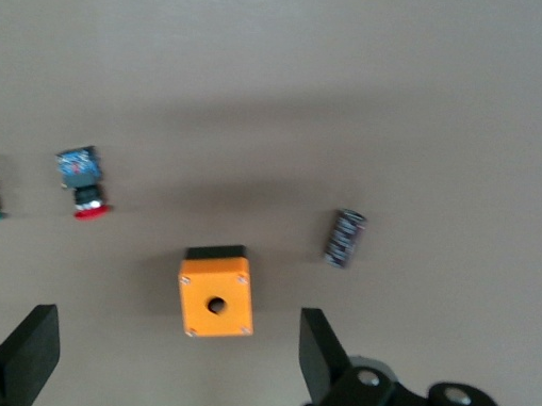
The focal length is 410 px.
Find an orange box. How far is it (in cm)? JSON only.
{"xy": [215, 273], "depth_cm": 44.1}
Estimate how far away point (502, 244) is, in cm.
47.8
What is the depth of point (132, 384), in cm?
56.2
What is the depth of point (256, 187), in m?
0.471
